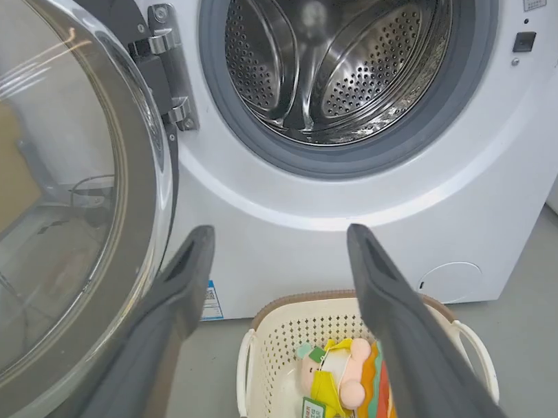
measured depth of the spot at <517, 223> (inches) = 20.1
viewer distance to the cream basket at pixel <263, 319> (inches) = 19.5
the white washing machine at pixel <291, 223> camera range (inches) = 20.3
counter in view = No
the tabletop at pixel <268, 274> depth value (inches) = Not in this picture
